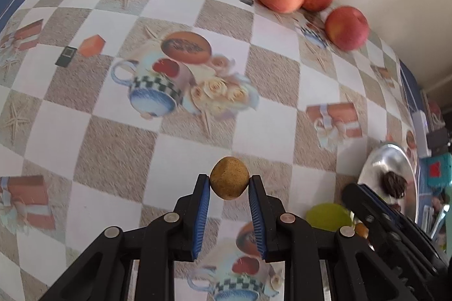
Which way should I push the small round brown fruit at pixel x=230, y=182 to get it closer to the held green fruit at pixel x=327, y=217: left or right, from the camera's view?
Right
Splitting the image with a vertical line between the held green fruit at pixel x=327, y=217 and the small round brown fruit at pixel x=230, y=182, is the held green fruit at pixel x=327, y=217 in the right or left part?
Right
